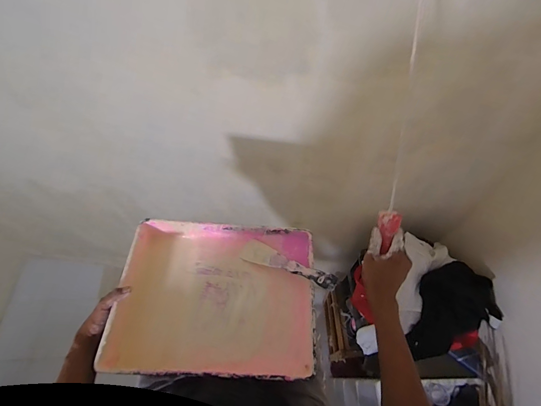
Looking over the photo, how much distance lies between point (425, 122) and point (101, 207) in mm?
1908

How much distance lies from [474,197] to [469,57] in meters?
0.556

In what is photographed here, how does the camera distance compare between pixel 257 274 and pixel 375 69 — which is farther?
pixel 375 69

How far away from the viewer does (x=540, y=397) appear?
0.927 metres

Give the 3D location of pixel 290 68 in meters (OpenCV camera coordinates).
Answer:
(0.048, -0.320, 0.740)

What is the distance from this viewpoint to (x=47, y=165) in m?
1.713

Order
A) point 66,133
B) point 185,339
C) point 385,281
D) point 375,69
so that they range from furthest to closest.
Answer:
point 66,133 → point 375,69 → point 185,339 → point 385,281

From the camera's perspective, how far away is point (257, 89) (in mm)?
820

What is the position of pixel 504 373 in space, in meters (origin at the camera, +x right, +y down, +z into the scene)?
(0.788, 0.572, 1.045)

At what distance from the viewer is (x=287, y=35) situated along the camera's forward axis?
26.20 inches

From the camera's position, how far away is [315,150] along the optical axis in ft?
3.322

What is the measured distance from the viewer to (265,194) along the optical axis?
1337 mm

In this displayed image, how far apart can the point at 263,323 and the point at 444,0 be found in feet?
2.197

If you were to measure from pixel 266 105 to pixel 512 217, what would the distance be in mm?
849

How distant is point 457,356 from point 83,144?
6.538 feet

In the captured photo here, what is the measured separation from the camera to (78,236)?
213.5 cm

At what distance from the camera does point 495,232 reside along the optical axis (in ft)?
3.485

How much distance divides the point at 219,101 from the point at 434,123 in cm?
58.8

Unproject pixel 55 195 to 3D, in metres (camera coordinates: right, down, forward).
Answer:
(-1.299, -0.044, 1.879)

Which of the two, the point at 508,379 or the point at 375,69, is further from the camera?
the point at 508,379

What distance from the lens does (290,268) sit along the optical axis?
59.4cm

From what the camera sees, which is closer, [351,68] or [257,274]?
[257,274]

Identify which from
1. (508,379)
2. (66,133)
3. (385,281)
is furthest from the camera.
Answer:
(66,133)
